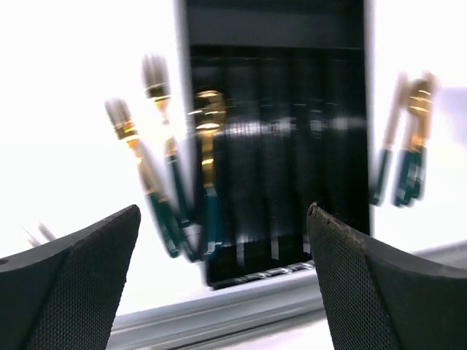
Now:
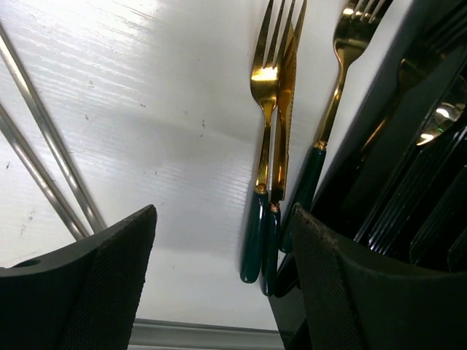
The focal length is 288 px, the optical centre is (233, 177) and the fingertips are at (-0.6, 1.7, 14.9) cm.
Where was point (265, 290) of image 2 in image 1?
[188, 259]
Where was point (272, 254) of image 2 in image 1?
[178, 232]
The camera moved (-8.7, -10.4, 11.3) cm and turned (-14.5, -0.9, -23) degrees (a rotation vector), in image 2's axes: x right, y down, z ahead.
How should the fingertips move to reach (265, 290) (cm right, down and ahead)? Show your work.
Match in image 1: (188, 259)
Lens distortion: small
Without the rotation = (188, 259) rotated by (14.5, 0.9, 23) degrees = (180, 164)
Disparity in y = 164 - 290 = -126 px
Pixels from centre = 164 - 177 = -13 px
Depth = (focal length * move down - pixels from centre * move ahead) / disparity = (288 * (-10.4) - (-13) * 11.3) / (-126) = (-2995.2 - (-146.9)) / (-126) = -2848.3 / (-126) = 22.6 cm
Right of the camera = (x - centre x) * depth / focal length = (265 - 233) * 22.6 / 288 = 2.5 cm
Down from the camera = (y - centre y) * depth / focal length = (290 - 177) * 22.6 / 288 = 8.9 cm
From the fingertips = (right, down, depth) - fingertips = (2.5, 8.9, 22.6) - (-0.6, 1.7, 14.9) = (3.1, 7.2, 7.7) cm
Between the fingers? no
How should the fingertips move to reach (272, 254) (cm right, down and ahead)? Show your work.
Match in image 1: (178, 232)
Lens distortion: small
Without the rotation = (178, 232) rotated by (14.5, 0.9, 23) degrees = (180, 136)
Disparity in y = 136 - 254 = -118 px
Pixels from centre = 136 - 177 = -41 px
Depth = (focal length * move down - pixels from centre * move ahead) / disparity = (288 * (-10.4) - (-41) * 11.3) / (-118) = (-2995.2 - (-463.3)) / (-118) = -2531.9 / (-118) = 21.5 cm
Right of the camera = (x - centre x) * depth / focal length = (272 - 233) * 21.5 / 288 = 2.9 cm
Down from the camera = (y - centre y) * depth / focal length = (254 - 177) * 21.5 / 288 = 5.7 cm
From the fingertips = (right, down, depth) - fingertips = (2.9, 5.7, 21.5) - (-0.6, 1.7, 14.9) = (3.5, 4.0, 6.6) cm
Between the fingers? no
